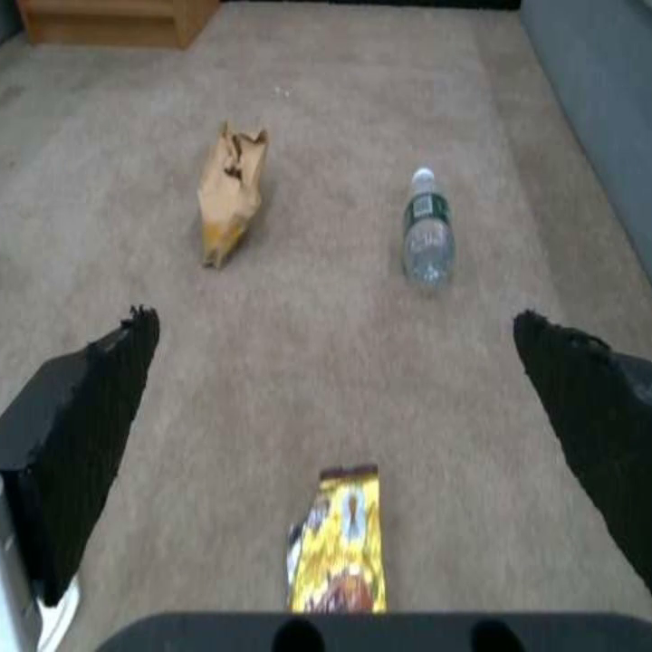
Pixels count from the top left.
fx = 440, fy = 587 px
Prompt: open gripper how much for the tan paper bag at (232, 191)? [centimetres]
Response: 8.0

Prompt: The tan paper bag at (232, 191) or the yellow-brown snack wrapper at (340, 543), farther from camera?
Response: tan paper bag

